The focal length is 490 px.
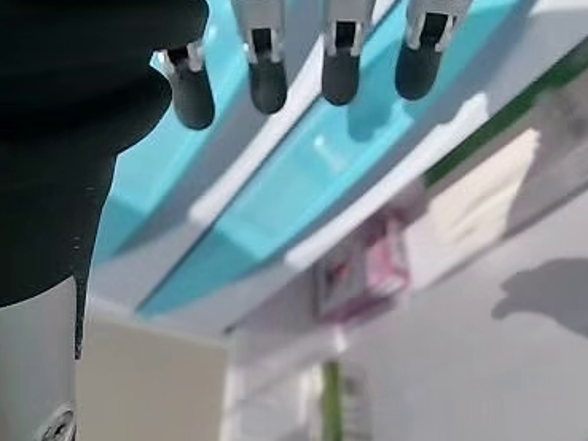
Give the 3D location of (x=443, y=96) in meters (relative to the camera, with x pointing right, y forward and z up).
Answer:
(0.076, 0.241, 0.063)

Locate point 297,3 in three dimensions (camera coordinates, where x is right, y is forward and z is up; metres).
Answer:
(0.002, 0.204, 0.094)

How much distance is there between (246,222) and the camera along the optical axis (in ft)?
1.164

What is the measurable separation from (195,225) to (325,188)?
11.1 cm

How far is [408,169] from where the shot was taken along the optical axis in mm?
296

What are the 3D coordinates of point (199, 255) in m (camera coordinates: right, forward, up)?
(-0.076, 0.407, -0.028)

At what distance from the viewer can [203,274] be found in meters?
0.439

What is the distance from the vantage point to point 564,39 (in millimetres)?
211

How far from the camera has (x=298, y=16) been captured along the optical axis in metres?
0.209

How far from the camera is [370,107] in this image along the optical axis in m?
0.251

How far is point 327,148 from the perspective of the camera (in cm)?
28.1

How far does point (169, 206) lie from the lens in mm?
348

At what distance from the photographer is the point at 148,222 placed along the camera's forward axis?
36.9 centimetres
